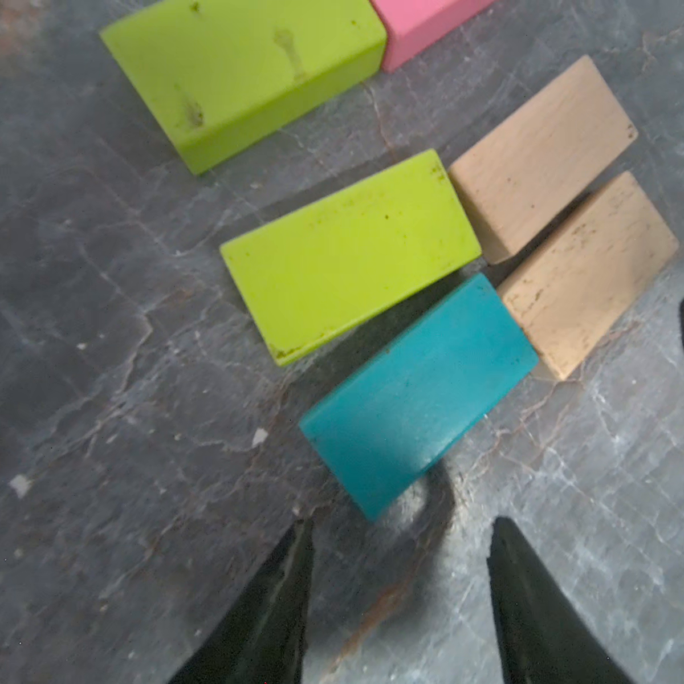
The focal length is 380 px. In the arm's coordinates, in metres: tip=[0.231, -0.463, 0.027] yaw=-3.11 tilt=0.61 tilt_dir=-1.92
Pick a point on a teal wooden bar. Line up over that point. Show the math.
Teal wooden bar: at (419, 394)
Spot straight below the gripper: (388, 527)
Gap right in the image ≈ 0.005 m
Gap up in the image ≈ 0.036 m
Image right, in the arm's axes = (cos(yaw), sin(yaw)) = (cos(-3.11), sin(-3.11)) = (-1.000, -0.032)
Image up, in the arm's axes = (-sin(yaw), cos(yaw)) = (0.032, -1.000)
Move = gap right * image right + gap up * image up = 0.005 * (-1.000, -0.032) + 0.036 * (0.032, -1.000) = (-0.004, -0.036) m
Goal = tip + move = (0.231, -0.463) + (-0.004, -0.036) = (0.227, -0.499) m
Length of the move = sqrt((-0.004)^2 + (-0.036)^2) = 0.036 m
Lined up before the move (within 0.02 m)? 0.036 >= 0.02, so no
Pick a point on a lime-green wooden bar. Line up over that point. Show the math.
Lime-green wooden bar: at (350, 254)
Spot straight below the gripper: (388, 527)
Gap right in the image ≈ -0.013 m
Gap up in the image ≈ 0.068 m
Image right, in the arm's axes = (cos(yaw), sin(yaw)) = (cos(-3.11), sin(-3.11)) = (-1.000, -0.032)
Image up, in the arm's axes = (-sin(yaw), cos(yaw)) = (0.032, -1.000)
Move = gap right * image right + gap up * image up = -0.013 * (-1.000, -0.032) + 0.068 * (0.032, -1.000) = (0.015, -0.068) m
Goal = tip + move = (0.231, -0.463) + (0.015, -0.068) = (0.246, -0.531) m
Length of the move = sqrt(0.015^2 + (-0.068)^2) = 0.070 m
Lined up before the move (within 0.02 m)? 0.070 >= 0.02, so no
